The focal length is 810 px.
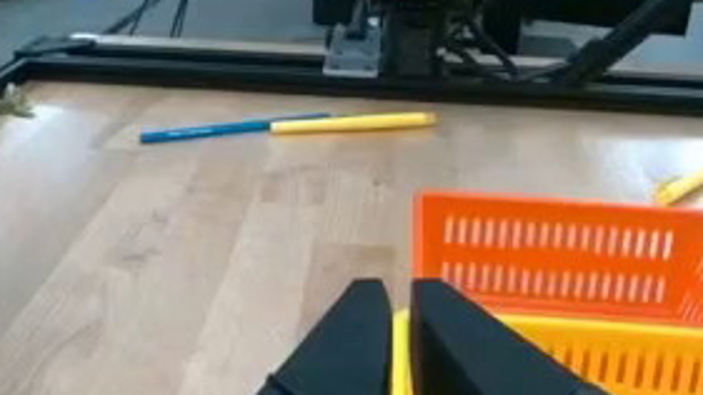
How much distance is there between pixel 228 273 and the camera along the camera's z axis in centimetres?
45.4

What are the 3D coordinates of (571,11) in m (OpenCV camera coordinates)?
(0.274, -0.233, 1.011)

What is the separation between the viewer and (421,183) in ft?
1.900

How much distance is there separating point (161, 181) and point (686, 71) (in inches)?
21.65

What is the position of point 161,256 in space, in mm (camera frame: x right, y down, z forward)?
(-111, 34, 468)

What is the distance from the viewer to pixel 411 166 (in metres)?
0.608

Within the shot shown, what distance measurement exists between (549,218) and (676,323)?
7.9 cm

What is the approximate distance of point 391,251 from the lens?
1.599 feet

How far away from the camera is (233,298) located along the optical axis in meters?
0.430

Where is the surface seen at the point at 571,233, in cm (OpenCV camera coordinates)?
(11.4, 1.9, 42.5)

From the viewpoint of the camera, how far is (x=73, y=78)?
75.9cm

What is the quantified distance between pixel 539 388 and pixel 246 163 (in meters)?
0.535

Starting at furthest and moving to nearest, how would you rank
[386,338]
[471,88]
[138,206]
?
[471,88], [138,206], [386,338]

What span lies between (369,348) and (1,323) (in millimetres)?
367

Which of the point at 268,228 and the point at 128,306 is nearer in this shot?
the point at 128,306

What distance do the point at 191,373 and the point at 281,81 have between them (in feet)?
1.399

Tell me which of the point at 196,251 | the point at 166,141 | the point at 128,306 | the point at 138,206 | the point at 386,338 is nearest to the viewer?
the point at 386,338

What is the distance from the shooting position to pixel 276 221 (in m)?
0.515

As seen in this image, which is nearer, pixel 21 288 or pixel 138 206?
pixel 21 288

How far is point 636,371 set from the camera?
321 millimetres

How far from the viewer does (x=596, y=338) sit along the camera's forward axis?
0.318 m

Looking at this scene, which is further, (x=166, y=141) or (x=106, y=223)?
(x=166, y=141)

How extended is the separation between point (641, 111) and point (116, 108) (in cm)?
47.0
